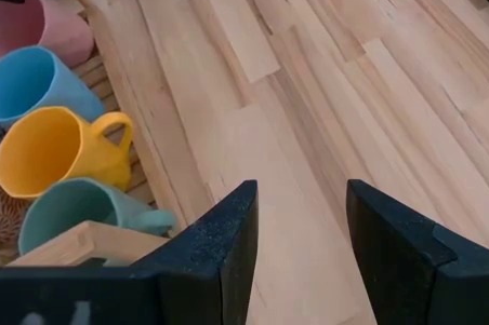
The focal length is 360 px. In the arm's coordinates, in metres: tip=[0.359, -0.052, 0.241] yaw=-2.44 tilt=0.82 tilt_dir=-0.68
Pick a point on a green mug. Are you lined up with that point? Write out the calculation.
Green mug: pixel (79, 200)
Where the gripper would land, going straight down: (336, 264)
Offset right in the picture ≈ -0.218 m
Offset up in the picture ≈ 0.048 m
Picture right, in the arm's axes = (cos(yaw), sin(yaw)) = (cos(-2.44), sin(-2.44)) = (-0.764, -0.645)
Picture up, in the arm's axes = (-sin(yaw), cos(yaw)) = (0.645, -0.764)
Move = offset right × picture right + offset up × picture up = -0.218 × (-0.764, -0.645) + 0.048 × (0.645, -0.764) = (0.198, 0.104) m
Target = tip + move = (0.359, -0.052) + (0.198, 0.104) = (0.557, 0.052) m
Distance to move = √(0.198² + 0.104²) = 0.224 m
Lined up (within 0.02 m)? 0.224 ≥ 0.02, so no
